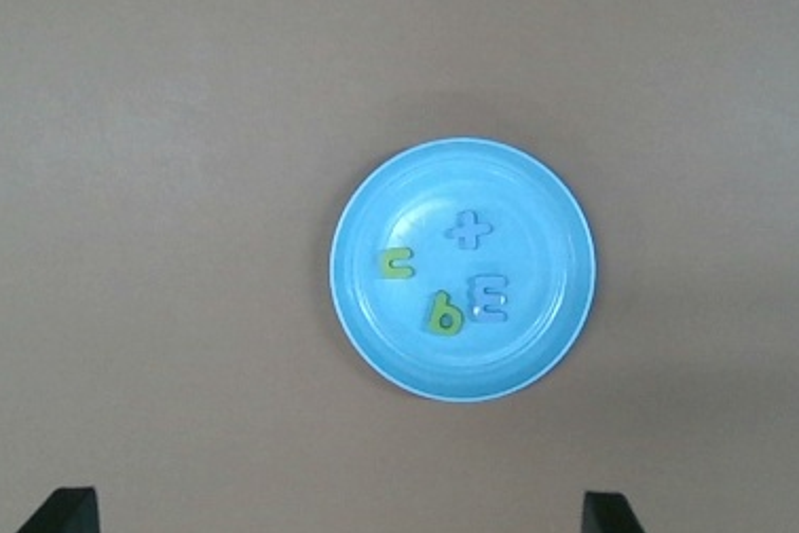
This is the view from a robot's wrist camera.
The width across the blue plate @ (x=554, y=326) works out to 19.9 cm.
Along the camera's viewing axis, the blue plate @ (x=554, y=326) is 62.7 cm out.
